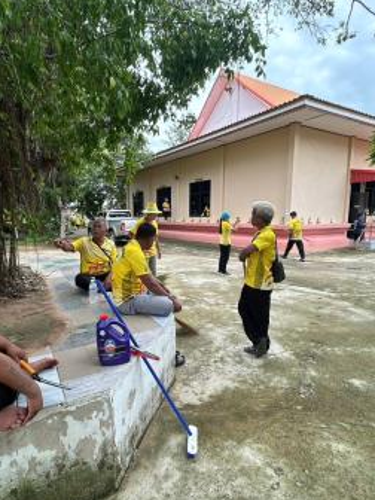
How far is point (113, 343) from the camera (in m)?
2.195
